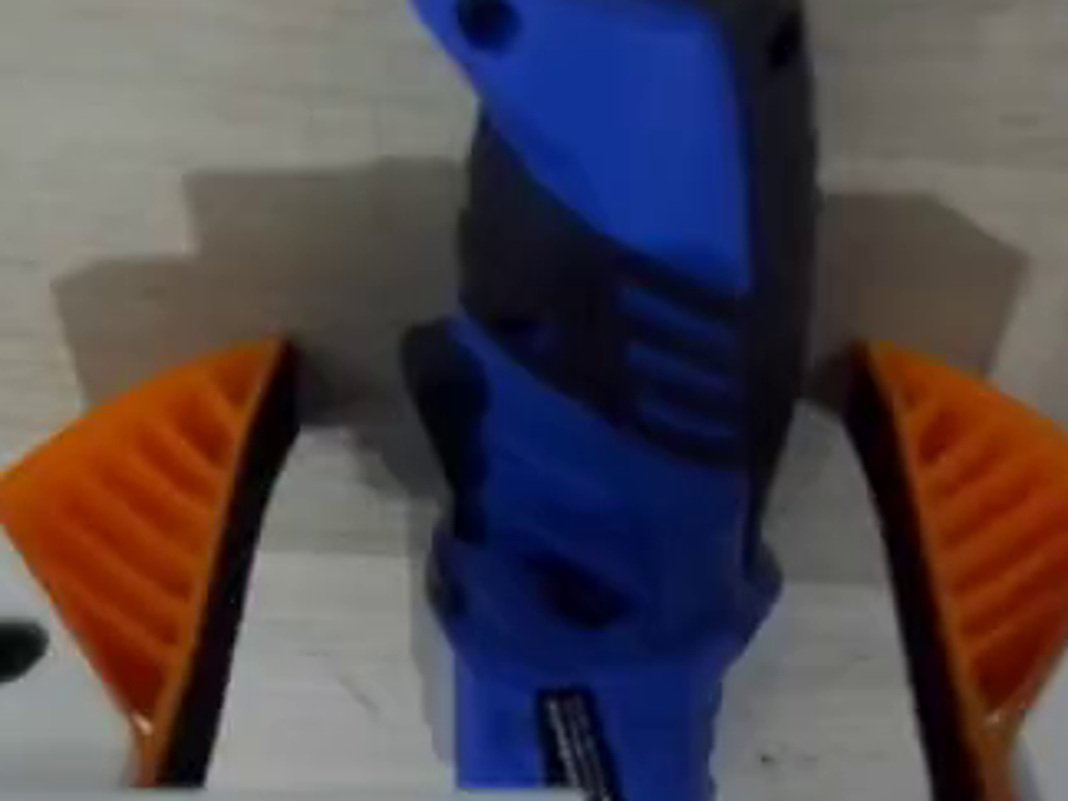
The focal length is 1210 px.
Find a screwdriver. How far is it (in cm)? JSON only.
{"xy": [608, 423], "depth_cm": 16.4}
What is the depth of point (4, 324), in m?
0.20
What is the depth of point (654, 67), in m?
0.15
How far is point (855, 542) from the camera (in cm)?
23.3
